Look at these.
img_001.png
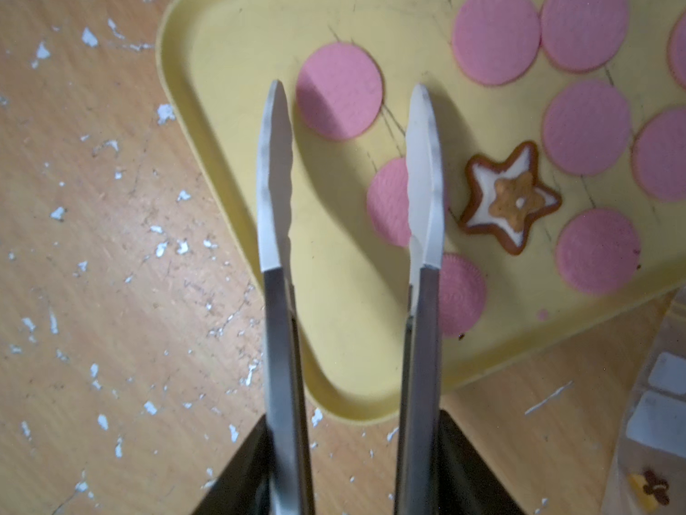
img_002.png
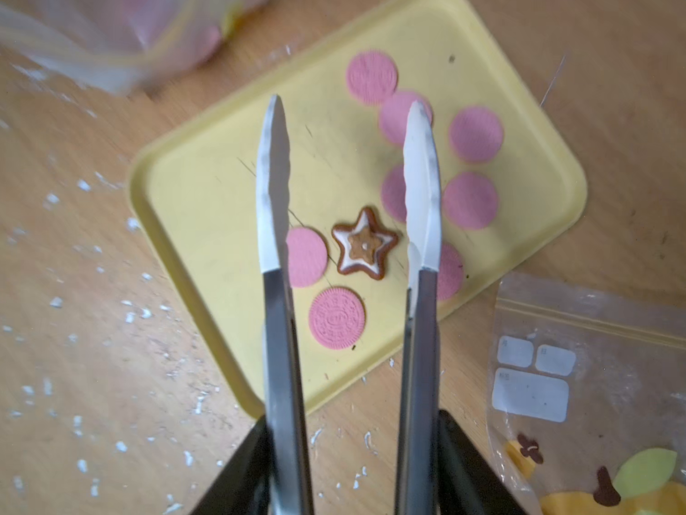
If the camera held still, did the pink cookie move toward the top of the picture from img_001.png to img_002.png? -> no
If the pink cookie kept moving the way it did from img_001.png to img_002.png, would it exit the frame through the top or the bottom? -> the bottom
